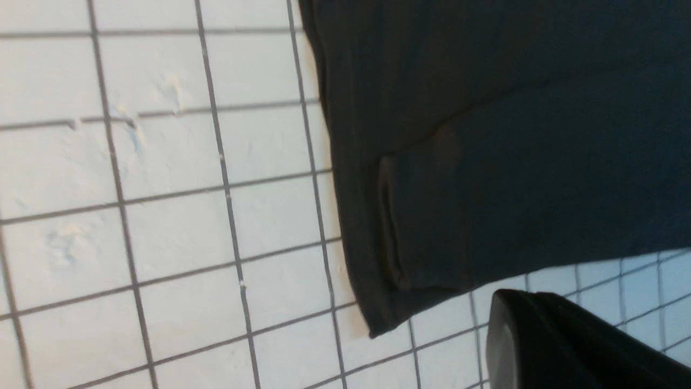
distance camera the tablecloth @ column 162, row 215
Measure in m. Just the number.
0.260
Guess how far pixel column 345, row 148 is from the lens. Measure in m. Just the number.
0.307
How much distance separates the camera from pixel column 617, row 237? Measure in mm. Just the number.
415
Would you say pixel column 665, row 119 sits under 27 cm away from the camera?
No.
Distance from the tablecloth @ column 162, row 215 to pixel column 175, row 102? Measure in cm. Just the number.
6.2
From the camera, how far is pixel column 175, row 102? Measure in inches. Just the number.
10.6
